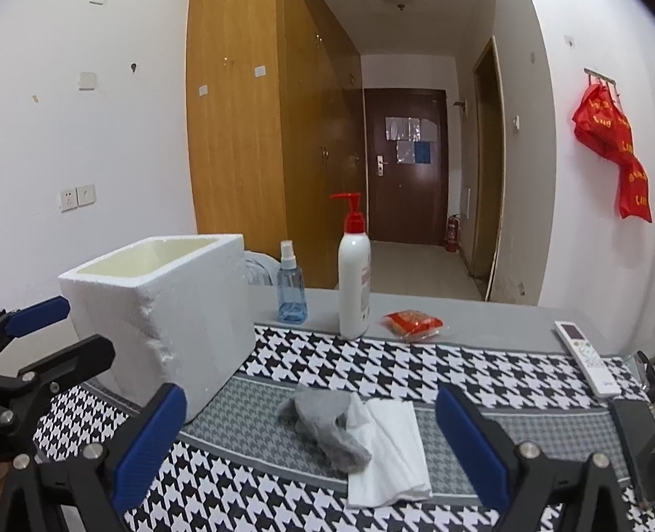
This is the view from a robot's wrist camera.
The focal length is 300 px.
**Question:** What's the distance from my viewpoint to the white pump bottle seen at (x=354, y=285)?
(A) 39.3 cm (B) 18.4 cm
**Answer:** (A)

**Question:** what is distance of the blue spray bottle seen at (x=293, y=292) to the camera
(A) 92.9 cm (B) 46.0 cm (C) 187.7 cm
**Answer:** (B)

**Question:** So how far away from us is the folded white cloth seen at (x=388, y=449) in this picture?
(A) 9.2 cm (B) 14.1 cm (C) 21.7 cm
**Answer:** (C)

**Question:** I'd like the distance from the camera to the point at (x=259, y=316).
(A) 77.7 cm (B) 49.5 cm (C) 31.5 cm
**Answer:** (B)

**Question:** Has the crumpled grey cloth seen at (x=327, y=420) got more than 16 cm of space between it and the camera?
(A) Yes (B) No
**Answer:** (A)

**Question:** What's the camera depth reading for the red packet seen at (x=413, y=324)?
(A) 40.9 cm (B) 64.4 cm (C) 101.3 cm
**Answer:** (A)

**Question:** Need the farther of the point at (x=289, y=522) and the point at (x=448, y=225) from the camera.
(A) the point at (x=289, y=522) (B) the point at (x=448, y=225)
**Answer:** (B)

